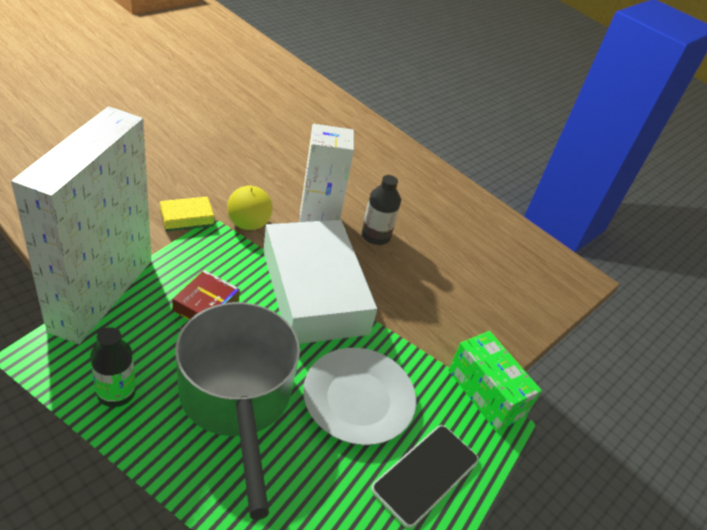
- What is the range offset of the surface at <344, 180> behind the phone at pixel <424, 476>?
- around 24.6 centimeters
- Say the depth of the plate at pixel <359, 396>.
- around 100.6 centimeters
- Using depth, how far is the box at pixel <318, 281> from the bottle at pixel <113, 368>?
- around 34.9 centimeters
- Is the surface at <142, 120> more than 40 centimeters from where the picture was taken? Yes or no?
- yes
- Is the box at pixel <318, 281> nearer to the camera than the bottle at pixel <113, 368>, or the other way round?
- the bottle
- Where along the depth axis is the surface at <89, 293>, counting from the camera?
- around 97.1 centimeters
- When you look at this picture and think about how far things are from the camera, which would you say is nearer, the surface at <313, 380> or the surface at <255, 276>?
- the surface at <313, 380>
